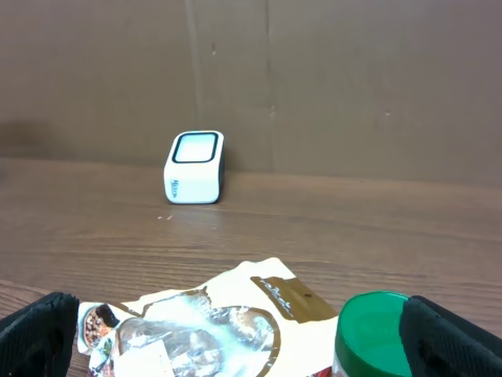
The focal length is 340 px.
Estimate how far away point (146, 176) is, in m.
0.682
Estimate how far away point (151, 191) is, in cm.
61.8
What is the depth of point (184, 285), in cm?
38.3
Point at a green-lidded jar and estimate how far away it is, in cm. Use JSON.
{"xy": [380, 337], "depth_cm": 20.3}
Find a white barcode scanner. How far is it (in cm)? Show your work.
Location: (195, 167)
Opposite edges: (164, 167), (223, 167)
Size in pixels = 223 - 164 = 59 px
Real size: about 9.5 cm
Distance from the camera = focal length * real size / size in pixels = 340 * 9.5 / 59 = 54.7 cm
